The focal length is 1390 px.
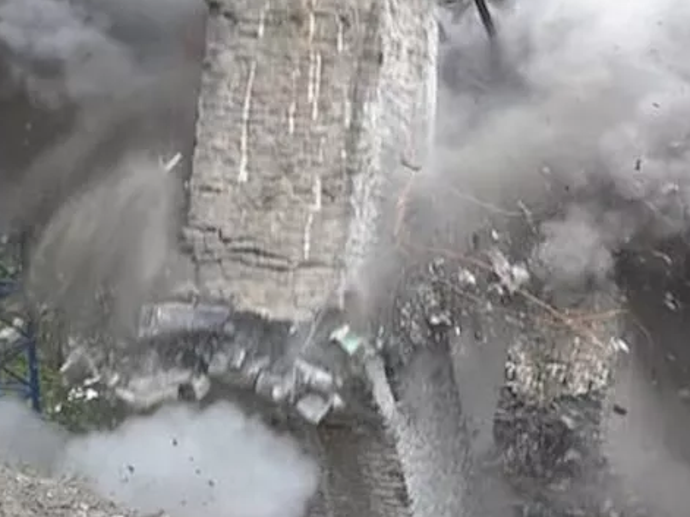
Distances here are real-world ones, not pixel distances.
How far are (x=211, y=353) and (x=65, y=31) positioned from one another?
3789 millimetres

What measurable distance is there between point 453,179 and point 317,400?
7.38 ft

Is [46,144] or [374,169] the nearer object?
[374,169]

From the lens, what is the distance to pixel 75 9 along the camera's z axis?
12155mm

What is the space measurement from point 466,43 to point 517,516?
13.3 feet

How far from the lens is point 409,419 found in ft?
33.1

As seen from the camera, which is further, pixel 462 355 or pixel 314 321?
pixel 462 355

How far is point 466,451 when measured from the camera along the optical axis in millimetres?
11208

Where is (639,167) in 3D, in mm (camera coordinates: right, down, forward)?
(2353, -732, 10994)

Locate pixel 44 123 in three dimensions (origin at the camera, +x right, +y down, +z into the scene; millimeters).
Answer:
(-2697, -1210, 13210)

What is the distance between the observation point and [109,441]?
9824 mm

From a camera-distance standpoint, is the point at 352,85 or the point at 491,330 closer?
the point at 352,85

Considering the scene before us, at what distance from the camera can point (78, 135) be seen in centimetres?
1258

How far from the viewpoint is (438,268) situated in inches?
413

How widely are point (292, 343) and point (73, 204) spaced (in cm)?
369

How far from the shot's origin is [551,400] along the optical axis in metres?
11.6

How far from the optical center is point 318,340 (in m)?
9.31

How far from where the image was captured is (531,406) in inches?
455

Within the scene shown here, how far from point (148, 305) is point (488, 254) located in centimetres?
273

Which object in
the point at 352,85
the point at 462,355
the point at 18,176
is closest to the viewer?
the point at 352,85

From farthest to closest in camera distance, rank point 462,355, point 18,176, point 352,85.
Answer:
point 18,176 > point 462,355 > point 352,85

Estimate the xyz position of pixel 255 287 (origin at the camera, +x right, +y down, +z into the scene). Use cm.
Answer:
(-59, 20, 945)

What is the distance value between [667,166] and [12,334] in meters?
8.58
